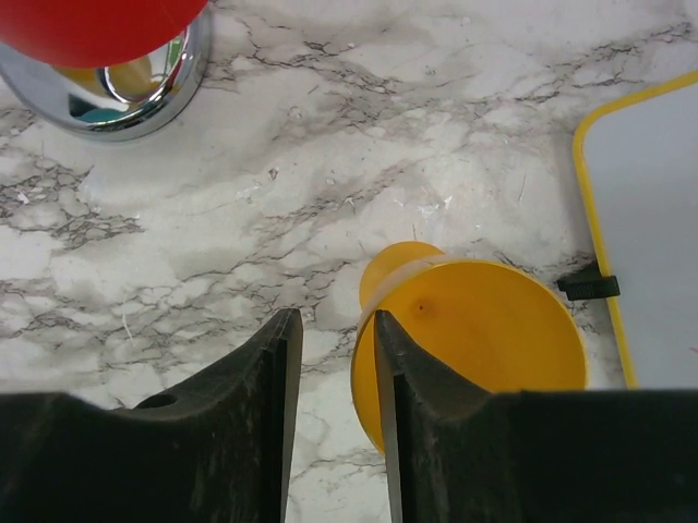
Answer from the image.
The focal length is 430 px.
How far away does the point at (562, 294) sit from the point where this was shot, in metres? 0.312 m
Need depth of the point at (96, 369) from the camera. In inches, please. 12.8 in
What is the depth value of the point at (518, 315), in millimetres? 170 mm
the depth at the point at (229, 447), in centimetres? 7.3 cm
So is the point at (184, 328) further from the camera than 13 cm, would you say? yep
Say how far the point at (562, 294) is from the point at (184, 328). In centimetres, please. 28.1 cm
